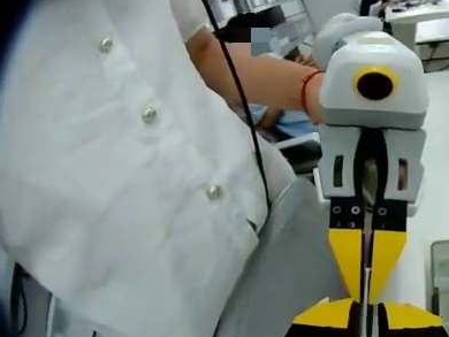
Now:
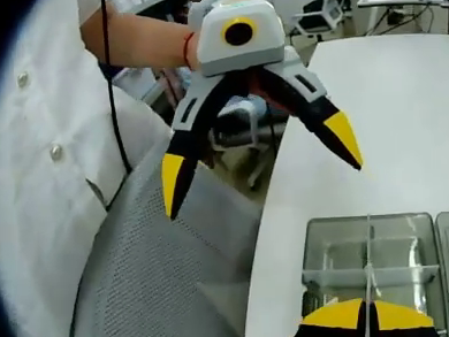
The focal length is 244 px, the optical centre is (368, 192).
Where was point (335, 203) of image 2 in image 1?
[439, 228]
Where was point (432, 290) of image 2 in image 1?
out of view
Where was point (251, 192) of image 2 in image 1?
hidden
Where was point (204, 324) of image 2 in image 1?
hidden
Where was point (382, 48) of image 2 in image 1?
[447, 87]
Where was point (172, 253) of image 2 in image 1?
[309, 275]
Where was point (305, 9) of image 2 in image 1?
hidden
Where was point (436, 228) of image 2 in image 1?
out of view
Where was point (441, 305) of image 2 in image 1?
out of view
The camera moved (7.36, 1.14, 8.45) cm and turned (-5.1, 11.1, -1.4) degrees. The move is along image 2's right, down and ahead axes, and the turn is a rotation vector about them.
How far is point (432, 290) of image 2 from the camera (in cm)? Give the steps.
Same point in image 1: out of view, so can't triangulate
Depth by eye ≈ 20.2 cm
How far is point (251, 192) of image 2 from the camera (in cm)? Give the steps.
Same point in image 1: hidden, so can't triangulate
Depth by eye ≈ 119.1 cm
